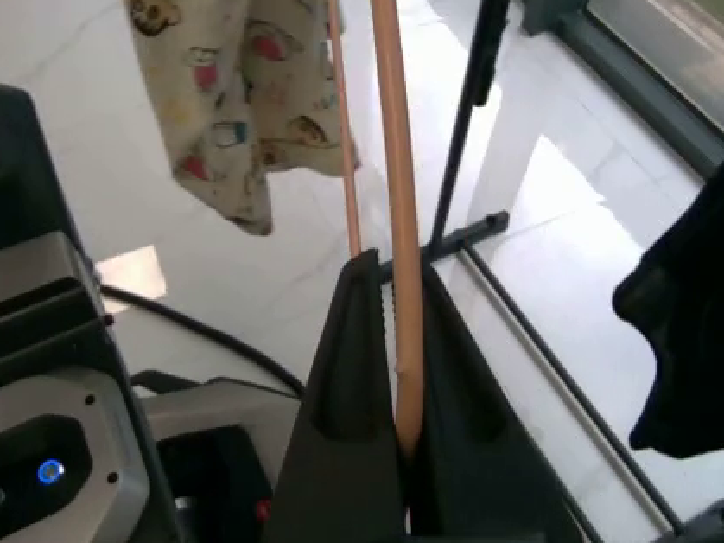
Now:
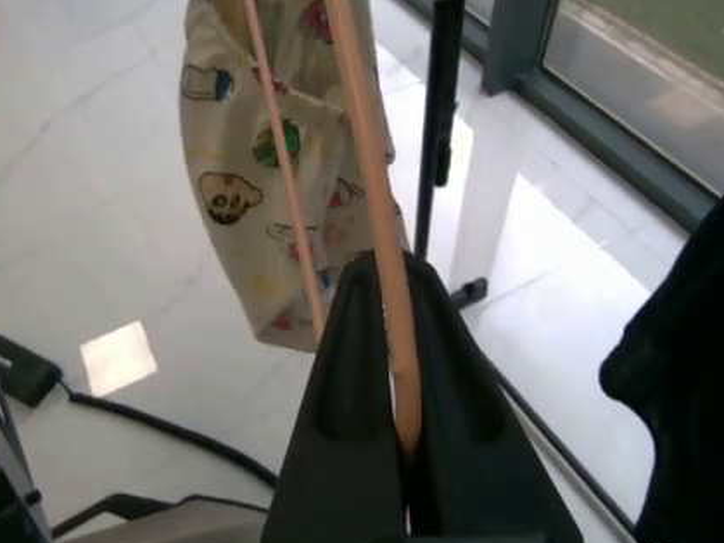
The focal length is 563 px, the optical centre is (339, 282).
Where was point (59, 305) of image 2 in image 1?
[92, 202]
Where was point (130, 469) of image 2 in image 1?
[156, 357]
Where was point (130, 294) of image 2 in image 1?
[161, 198]
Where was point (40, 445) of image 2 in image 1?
hidden
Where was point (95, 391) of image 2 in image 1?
[125, 284]
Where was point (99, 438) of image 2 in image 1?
[127, 326]
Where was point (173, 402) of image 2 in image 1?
[199, 300]
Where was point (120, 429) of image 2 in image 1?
[147, 320]
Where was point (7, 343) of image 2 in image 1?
hidden
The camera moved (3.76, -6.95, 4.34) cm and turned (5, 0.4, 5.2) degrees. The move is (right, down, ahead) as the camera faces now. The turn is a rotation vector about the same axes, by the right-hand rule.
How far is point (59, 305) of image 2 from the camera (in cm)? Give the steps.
Same point in image 1: (92, 202)
Lens distortion: small
With the camera's turn undone = (92, 202) rotated by (-5, -0.4, -5.2) degrees = (85, 274)
Parallax in y = 274 - 305 = -31 px
Pixels from centre = 274 - 282 = -8 px
Depth = (focal length · move down - pixels from centre · move ahead) / parallax = (563 · (-6.95) - (-8) · 4.34) / (-31) = (-3912.85 - (-34.72)) / (-31) = -3878.13 / (-31) = 125.1 cm
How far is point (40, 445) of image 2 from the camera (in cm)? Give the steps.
Same point in image 1: hidden, so can't triangulate
Estimated depth ≈ 102.2 cm
